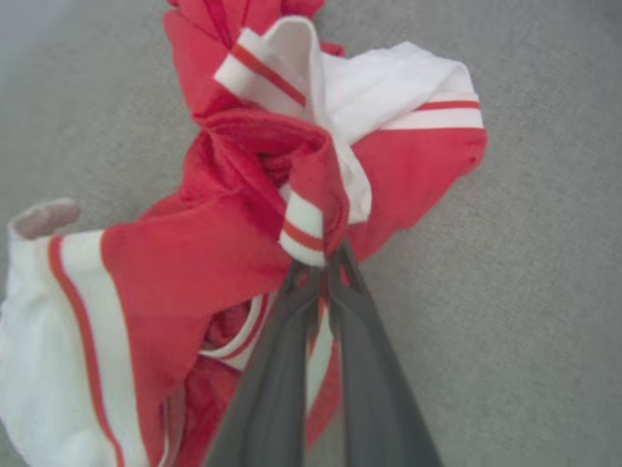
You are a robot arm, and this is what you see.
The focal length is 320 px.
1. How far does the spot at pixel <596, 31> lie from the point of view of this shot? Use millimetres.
187 mm
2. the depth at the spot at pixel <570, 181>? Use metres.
0.168 m
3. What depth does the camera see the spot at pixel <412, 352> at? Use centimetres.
15.6 cm
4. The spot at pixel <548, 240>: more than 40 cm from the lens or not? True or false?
False
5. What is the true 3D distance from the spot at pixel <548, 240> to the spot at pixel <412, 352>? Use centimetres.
9.7 cm
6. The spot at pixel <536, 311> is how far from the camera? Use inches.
6.2 in
